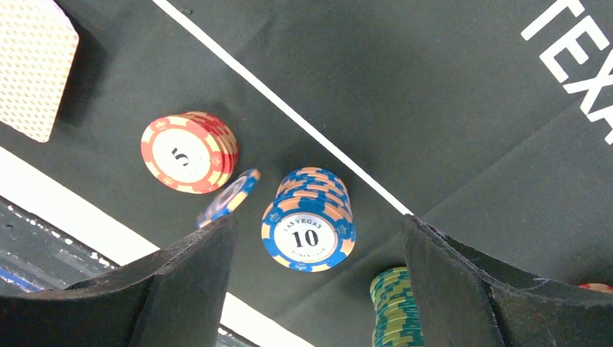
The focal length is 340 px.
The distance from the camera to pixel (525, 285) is 0.072m.
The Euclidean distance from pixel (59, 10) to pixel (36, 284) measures 0.199m.
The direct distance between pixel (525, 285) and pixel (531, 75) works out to 0.113m.
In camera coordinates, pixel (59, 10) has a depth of 0.147m.
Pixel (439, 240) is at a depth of 0.107m.
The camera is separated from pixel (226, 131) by 0.170m.
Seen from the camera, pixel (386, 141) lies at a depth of 0.168m.
